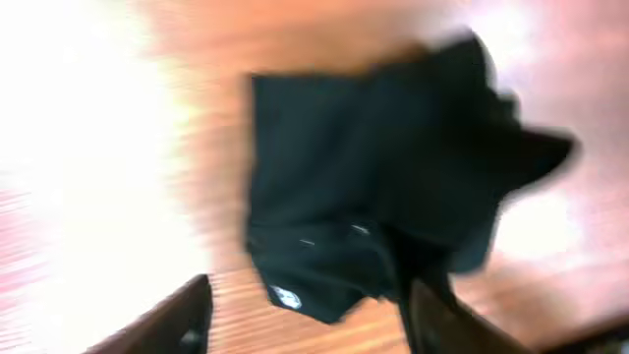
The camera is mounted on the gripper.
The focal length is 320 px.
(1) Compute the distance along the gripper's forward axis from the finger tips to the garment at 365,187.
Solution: 14.0 cm more.
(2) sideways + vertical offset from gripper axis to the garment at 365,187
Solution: Go 3.7 cm right and 3.9 cm down.
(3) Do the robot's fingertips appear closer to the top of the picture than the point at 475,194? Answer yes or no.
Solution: No.
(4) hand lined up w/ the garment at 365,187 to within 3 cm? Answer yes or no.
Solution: No.
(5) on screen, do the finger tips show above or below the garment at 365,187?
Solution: The finger tips appear below the garment at 365,187 in the photo.
